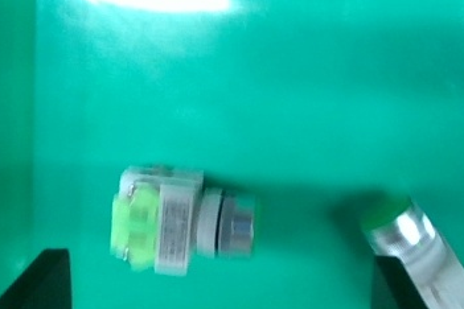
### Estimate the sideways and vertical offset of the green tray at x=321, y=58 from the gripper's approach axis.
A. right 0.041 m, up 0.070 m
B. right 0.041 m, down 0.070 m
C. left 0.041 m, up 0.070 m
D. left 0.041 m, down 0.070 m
A.

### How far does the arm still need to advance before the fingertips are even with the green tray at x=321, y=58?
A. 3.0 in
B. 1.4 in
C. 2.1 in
A.

